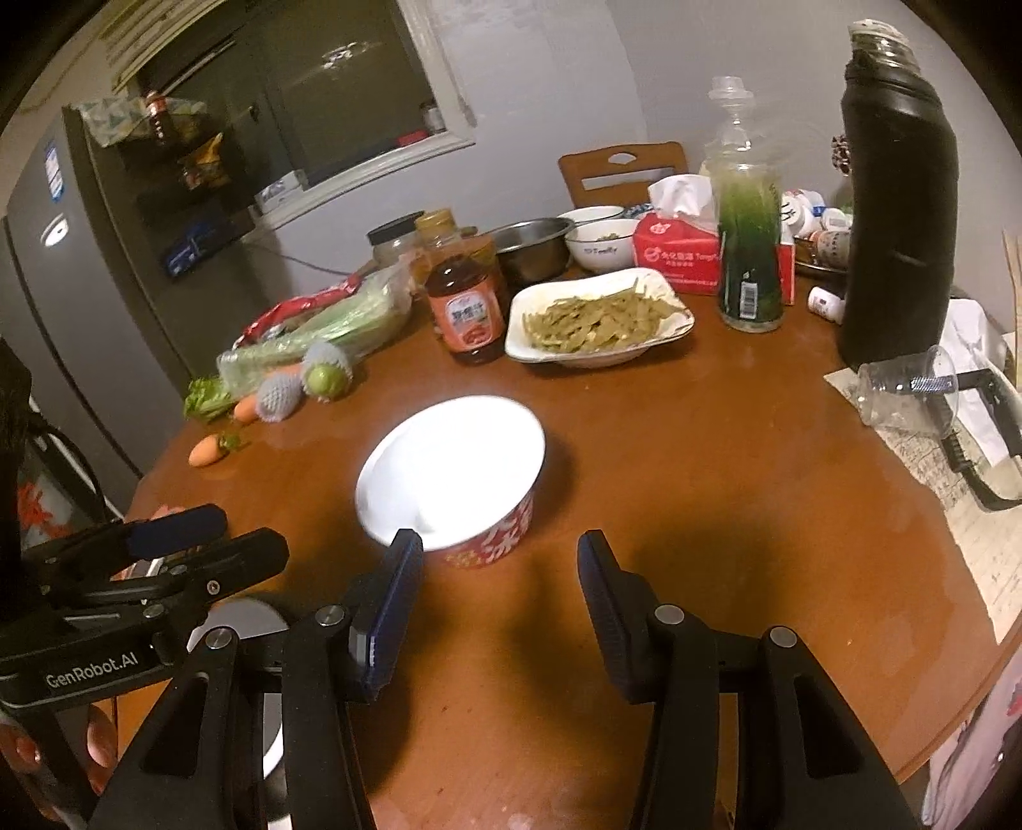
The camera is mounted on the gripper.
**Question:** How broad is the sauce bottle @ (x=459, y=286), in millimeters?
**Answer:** The span of the sauce bottle @ (x=459, y=286) from edge to edge is 61 millimeters.

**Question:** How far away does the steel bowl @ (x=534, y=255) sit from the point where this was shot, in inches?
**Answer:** From the viewpoint of this photo, the steel bowl @ (x=534, y=255) is 18.3 inches away.

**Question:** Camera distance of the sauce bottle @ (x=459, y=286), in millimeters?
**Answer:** The camera sees the sauce bottle @ (x=459, y=286) at a depth of 330 millimeters.

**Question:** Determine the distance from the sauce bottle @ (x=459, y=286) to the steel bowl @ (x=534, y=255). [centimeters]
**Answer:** The sauce bottle @ (x=459, y=286) and the steel bowl @ (x=534, y=255) sit about 18.5 centimeters from each other.

